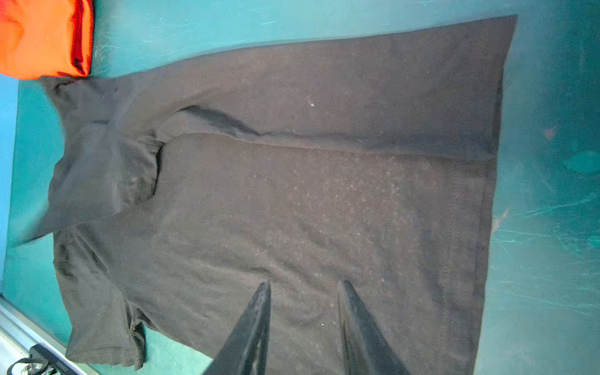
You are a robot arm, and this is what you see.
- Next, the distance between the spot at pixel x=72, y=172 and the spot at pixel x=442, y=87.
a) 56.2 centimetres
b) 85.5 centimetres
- a
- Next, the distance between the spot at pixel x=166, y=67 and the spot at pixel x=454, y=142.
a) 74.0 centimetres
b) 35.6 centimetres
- b
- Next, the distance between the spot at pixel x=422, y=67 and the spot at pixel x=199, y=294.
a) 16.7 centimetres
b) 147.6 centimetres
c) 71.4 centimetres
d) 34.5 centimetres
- d
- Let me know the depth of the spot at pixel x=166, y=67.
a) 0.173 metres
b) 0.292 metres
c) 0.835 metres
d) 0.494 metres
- b
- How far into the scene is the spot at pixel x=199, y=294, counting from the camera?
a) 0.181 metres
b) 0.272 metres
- b
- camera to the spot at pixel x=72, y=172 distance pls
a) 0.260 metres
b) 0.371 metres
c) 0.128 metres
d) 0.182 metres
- b
